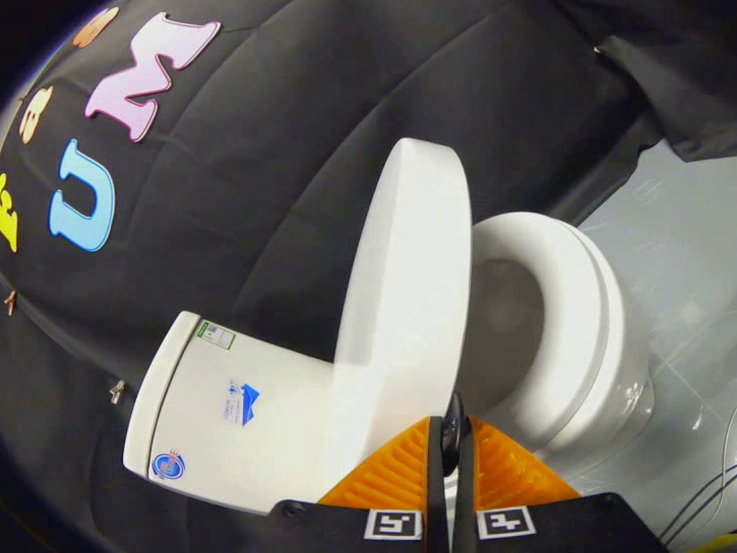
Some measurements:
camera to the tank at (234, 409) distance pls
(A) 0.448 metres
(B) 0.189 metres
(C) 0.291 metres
(A)
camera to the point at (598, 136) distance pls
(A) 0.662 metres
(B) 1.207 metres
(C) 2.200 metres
(A)
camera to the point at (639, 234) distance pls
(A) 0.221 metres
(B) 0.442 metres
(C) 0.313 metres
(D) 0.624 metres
(D)
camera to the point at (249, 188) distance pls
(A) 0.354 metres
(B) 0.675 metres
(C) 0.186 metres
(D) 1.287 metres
(B)
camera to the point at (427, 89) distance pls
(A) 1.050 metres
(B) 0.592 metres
(B)
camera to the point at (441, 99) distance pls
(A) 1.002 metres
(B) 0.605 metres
(B)
